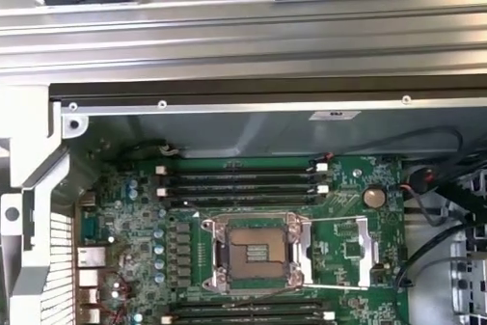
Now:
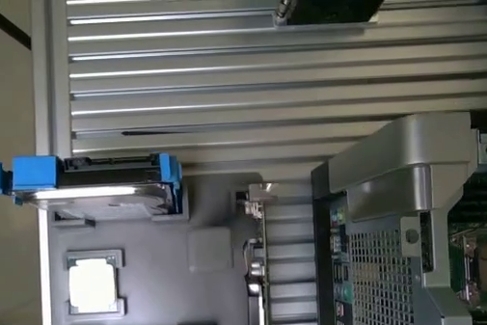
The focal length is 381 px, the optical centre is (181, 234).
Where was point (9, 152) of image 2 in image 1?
out of view
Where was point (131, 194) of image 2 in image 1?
out of view
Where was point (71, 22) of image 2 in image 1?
out of view
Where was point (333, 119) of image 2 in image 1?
hidden
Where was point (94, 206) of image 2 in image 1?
out of view
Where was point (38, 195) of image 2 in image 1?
out of view
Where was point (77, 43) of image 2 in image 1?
out of view
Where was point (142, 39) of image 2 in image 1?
out of view
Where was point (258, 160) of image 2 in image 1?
hidden
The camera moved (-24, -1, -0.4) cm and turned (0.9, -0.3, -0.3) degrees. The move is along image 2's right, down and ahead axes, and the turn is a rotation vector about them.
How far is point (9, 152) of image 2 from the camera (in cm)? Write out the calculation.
Match in image 1: out of view, so can't triangulate
Depth: about 125.3 cm
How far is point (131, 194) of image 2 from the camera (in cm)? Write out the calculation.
Match in image 1: out of view, so can't triangulate
Depth: about 23.7 cm
